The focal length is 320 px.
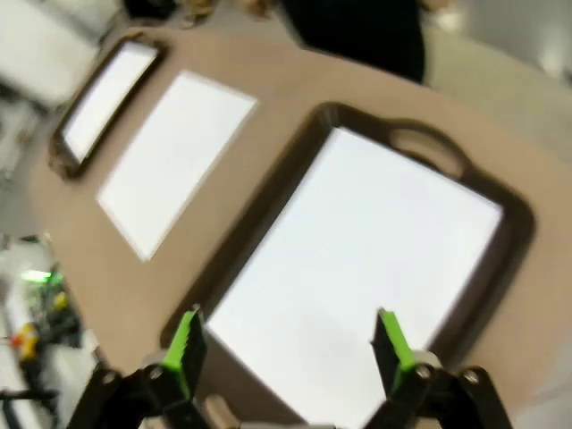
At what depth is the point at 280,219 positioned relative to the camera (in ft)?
1.248

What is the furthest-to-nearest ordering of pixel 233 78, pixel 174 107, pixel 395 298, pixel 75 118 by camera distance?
pixel 75 118 > pixel 174 107 > pixel 233 78 > pixel 395 298

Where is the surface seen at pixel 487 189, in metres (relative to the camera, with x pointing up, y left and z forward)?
(0.035, -0.207, 0.292)

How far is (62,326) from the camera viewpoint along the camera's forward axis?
0.657 metres

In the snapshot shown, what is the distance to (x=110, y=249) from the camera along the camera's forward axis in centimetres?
49.4

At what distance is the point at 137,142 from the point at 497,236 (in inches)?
23.08

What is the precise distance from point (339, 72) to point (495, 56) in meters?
1.372

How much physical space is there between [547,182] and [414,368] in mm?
323

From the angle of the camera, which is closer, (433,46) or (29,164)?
(433,46)

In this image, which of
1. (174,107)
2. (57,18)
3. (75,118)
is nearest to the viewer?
(174,107)

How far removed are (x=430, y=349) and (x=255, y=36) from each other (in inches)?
82.16

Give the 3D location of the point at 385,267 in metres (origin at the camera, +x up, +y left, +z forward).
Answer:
(-0.046, -0.099, 0.320)

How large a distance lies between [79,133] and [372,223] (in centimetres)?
71.6

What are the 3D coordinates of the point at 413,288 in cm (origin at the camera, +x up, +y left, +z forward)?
(-6.6, -12.5, 30.3)

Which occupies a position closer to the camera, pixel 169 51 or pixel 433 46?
pixel 169 51

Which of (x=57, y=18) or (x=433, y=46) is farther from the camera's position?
(x=57, y=18)

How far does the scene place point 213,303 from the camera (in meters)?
0.382

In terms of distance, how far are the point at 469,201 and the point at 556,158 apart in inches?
5.29

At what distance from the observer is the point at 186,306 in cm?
39.2

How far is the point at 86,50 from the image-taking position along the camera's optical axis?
2.812m

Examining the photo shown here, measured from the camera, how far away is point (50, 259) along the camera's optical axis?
78.7 cm

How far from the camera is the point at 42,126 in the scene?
2953 mm

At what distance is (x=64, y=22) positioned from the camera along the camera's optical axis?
8.102 feet
